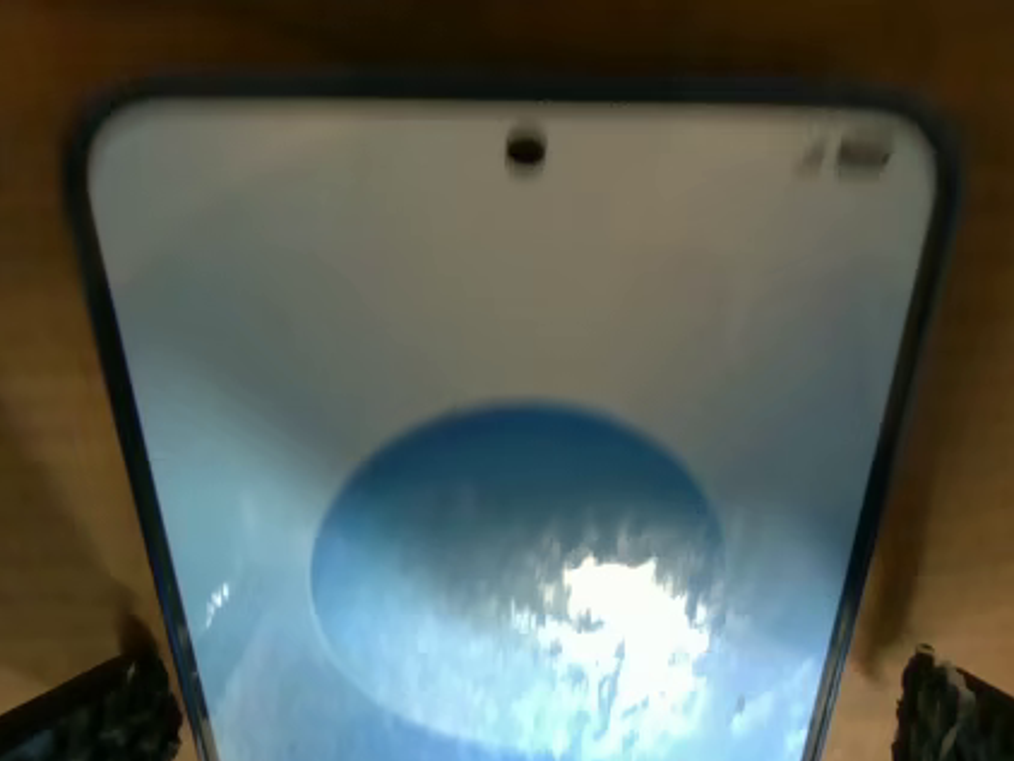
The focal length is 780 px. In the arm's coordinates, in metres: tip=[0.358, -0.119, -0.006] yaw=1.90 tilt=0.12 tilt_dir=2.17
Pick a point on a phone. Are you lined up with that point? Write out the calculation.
Phone: pixel (510, 315)
Spot straight below the gripper: (531, 708)
Error right in the image ≈ -0.002 m
Error up in the image ≈ 0.049 m
Image right, in the arm's axes = (cos(yaw), sin(yaw)) = (cos(1.90), sin(1.90)) = (-0.323, 0.946)
Image up, in the arm's axes = (-sin(yaw), cos(yaw)) = (-0.946, -0.323)
Move = error right × image right + error up × image up = -0.002 × (-0.323, 0.946) + 0.049 × (-0.946, -0.323) = (-0.046, -0.018) m
Target = tip + move = (0.358, -0.119) + (-0.046, -0.018) = (0.312, -0.137) m
Length of the move = √((-0.046)² + (-0.018)²) = 0.049 m
Lined up (within 0.02 m)? 0.049 ≥ 0.02, so no
